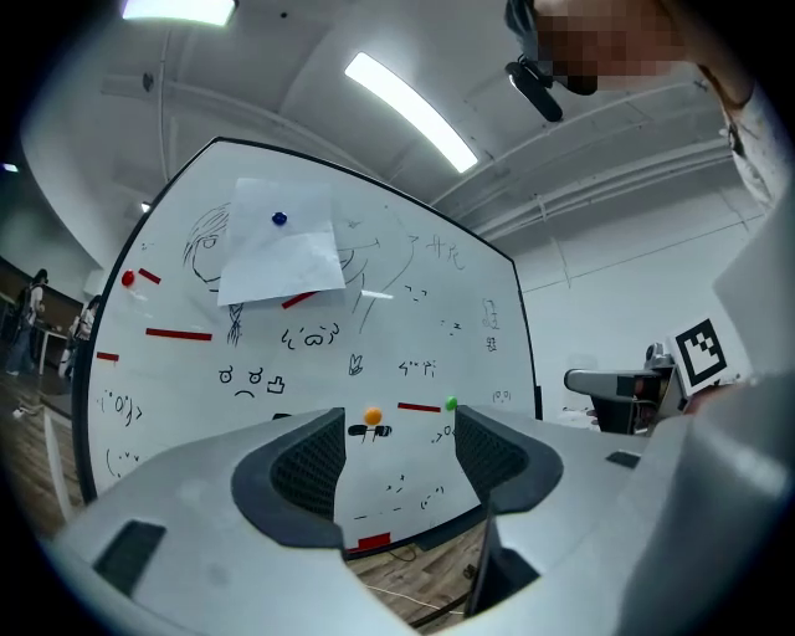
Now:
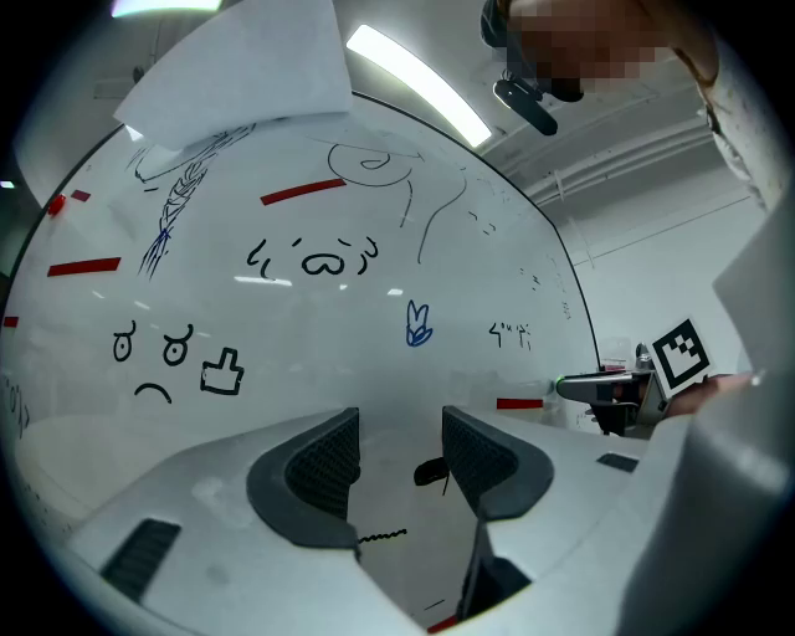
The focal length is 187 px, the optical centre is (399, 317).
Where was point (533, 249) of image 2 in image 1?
[466, 298]
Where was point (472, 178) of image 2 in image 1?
[421, 246]
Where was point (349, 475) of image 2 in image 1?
on the gripper
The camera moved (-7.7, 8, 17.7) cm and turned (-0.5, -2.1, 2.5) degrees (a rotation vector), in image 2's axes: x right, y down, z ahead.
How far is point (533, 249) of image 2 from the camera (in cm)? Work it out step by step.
In image 1: (466, 298)
Lens distortion: too large to triangulate
Depth: about 34.1 cm
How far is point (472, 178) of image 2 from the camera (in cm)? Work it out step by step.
In image 1: (421, 246)
Lens distortion: too large to triangulate
Depth: about 31.3 cm
